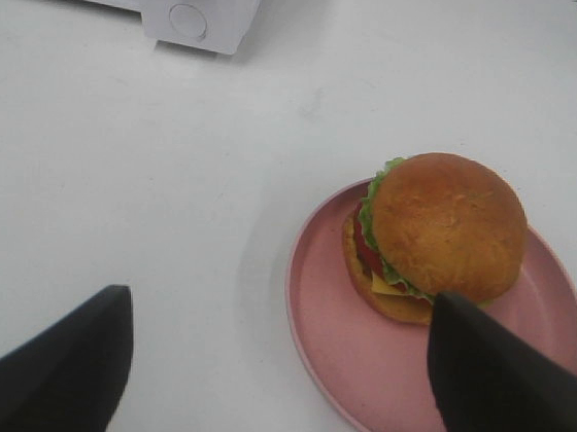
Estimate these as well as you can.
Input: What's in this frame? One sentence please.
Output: A burger with lettuce sits on a pink plate on a white surface, with part of a grey object at the top edge and two dark, blurry gripper fingers at the bottom.
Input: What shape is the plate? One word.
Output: Round
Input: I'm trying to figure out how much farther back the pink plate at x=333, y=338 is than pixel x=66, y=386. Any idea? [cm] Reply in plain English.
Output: Something like 27 centimeters.
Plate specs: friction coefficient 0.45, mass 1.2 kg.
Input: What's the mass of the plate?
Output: The plate's mass is 1.2 kg.
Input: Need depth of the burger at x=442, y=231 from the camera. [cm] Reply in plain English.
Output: The burger at x=442, y=231 sits about 30 centimeters away.
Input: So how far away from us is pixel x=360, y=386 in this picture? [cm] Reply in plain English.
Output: 34 centimeters or so.
